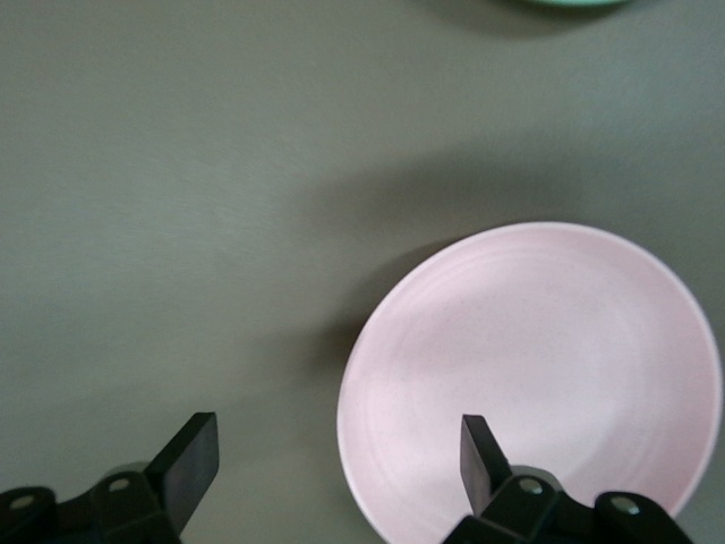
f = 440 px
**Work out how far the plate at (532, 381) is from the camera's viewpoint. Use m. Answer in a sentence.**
The distance from the camera to the plate at (532, 381) is 0.241 meters.

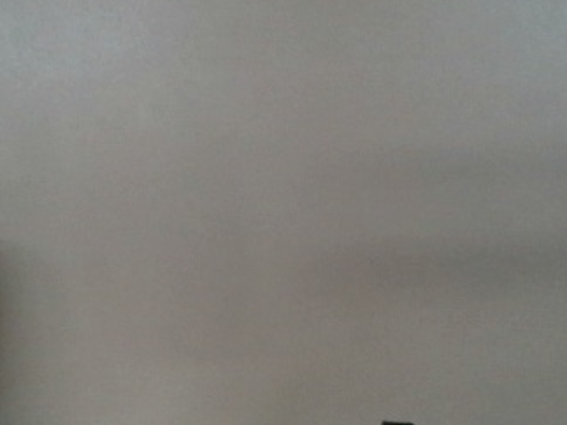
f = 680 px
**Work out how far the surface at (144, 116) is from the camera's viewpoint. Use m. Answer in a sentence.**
The distance from the camera to the surface at (144, 116) is 0.607 meters.

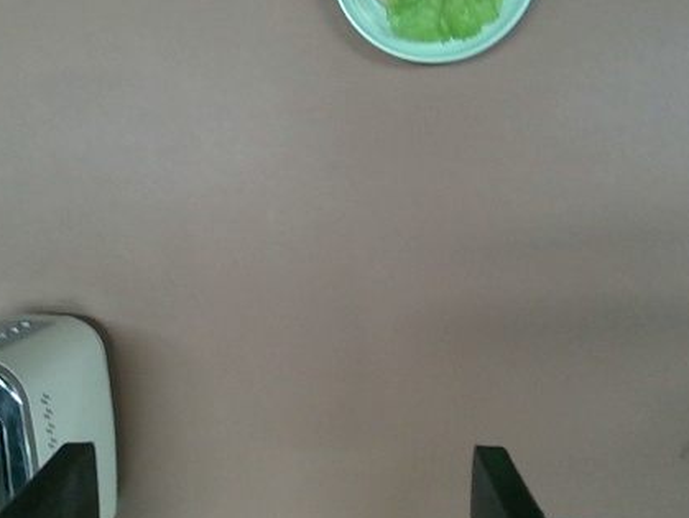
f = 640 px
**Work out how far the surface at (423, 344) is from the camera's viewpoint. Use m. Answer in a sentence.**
The distance from the camera to the surface at (423, 344) is 0.658 meters.

